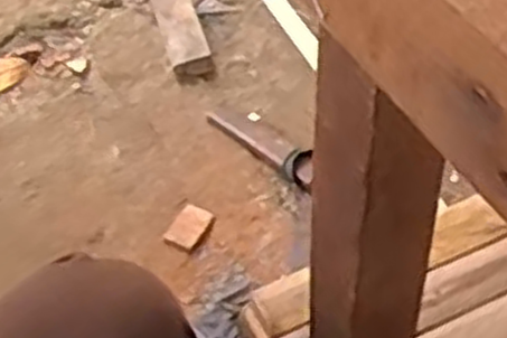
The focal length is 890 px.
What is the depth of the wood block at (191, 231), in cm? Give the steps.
Edge pixels: (205, 209), (174, 247)
Physical size ≈ 6.0 cm
Size in pixels = √((205 - 174)² + (247 - 209)²) = 49 px
Depth = focal length · physical size / size in pixels = 890 · 6.0 / 49 = 109.0 cm
